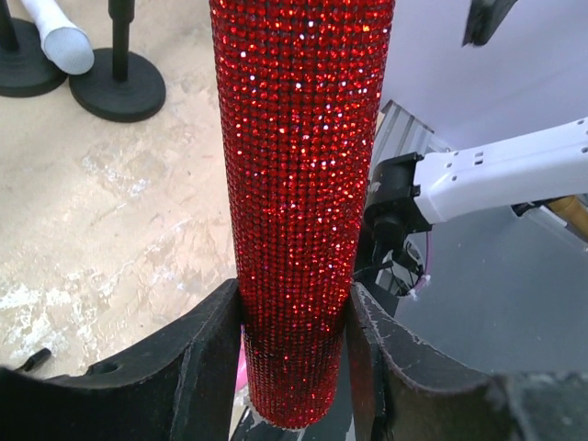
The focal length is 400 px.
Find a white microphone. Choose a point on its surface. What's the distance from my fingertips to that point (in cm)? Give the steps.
Where the fingertips would meet: at (294, 288), depth ≈ 14.8 cm
White microphone: at (67, 50), depth ≈ 43.1 cm
Ahead = object depth - fingertip depth = 43.1 - 14.8 = 28.3 cm
Right of the fingertips ≈ -26.6 cm
Down from the fingertips ≈ -21.6 cm
Straight-line distance = √(ahead² + right² + down²) = √(28.3² + (-26.6)² + (-21.6)²) = 44.4 cm
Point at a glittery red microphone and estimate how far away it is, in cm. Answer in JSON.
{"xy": [299, 48], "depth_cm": 7.3}
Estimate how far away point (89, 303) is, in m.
0.383
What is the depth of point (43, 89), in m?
0.449
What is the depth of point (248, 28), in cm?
7.3
